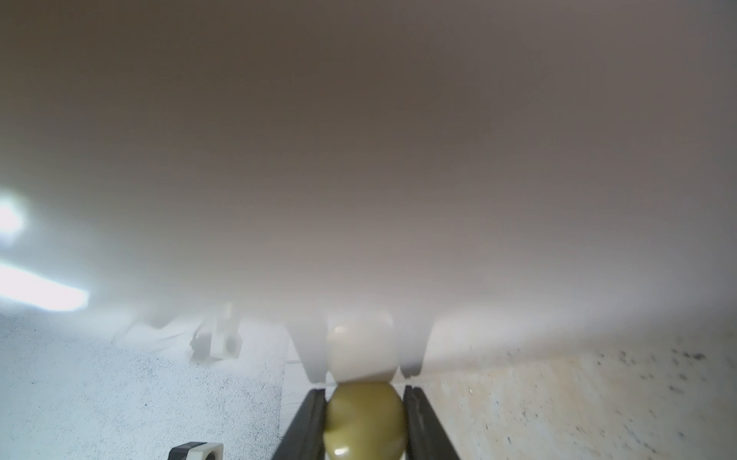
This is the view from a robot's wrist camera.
[request] Depth ordering question: pixel column 665, row 87 in front of pixel column 348, row 401 relative to the camera? Answer yes or no.
[reply] Yes
[request] What's the depth of pixel column 134, row 401 in this frame?
[reply] 56 centimeters
[request] Would the yellow knob @ column 363, row 418 be more than 10 centimeters from the camera in this shot? Answer yes or no.
[reply] No
[request] Would you say pixel column 150, row 381 is behind pixel column 318, row 408, depth-wise, from the camera's view? Answer yes or no.
[reply] Yes
[request] What distance separates the yellow knob @ column 363, row 418 from pixel column 84, row 347?
[reply] 82 centimeters
[request] Depth to pixel column 210, row 439, please.
[reply] 57 centimeters
[request] the depth at pixel column 84, row 347?
[reply] 57 centimeters
[request] Checking: how far is pixel column 134, row 401 from pixel column 665, row 87?
[reply] 83 centimeters
